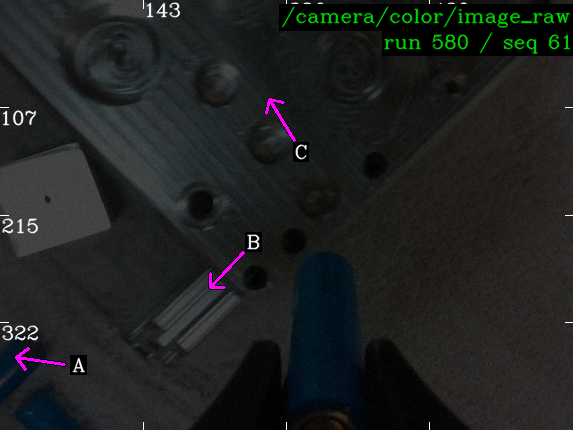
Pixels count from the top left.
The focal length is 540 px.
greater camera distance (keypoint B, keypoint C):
Keypoint B.
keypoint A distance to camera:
25.9 cm.
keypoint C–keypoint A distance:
17.0 cm.
